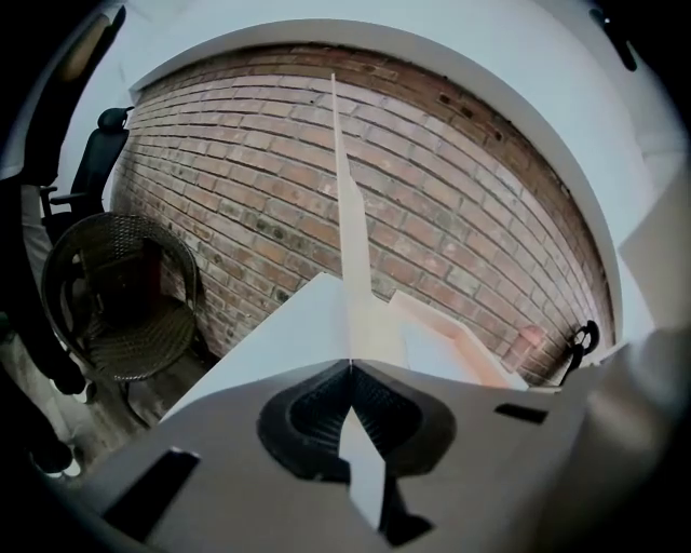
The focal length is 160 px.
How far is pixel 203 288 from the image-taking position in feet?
1.677

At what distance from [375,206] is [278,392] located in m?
0.415

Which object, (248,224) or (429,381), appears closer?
(429,381)

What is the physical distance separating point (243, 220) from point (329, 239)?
0.280 meters

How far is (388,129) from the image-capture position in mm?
331

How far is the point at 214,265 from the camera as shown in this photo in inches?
18.83

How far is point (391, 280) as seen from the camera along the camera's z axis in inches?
17.10

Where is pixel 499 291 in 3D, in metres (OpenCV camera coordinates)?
(0.477, 0.043, 0.405)

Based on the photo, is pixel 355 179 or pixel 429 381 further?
pixel 355 179

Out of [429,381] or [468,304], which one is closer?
[429,381]

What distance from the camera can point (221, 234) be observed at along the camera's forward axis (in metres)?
0.447

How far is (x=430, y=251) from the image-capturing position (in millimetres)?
403

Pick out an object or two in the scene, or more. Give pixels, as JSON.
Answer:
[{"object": "dark wicker chair", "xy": [118, 291]}, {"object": "cover", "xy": [343, 215]}]

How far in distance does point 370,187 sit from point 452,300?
39.4cm

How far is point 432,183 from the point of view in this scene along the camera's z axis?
358mm

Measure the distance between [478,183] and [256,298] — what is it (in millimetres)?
756

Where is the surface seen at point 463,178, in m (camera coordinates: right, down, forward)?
(0.309, -0.267, 0.342)

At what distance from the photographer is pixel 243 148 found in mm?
371
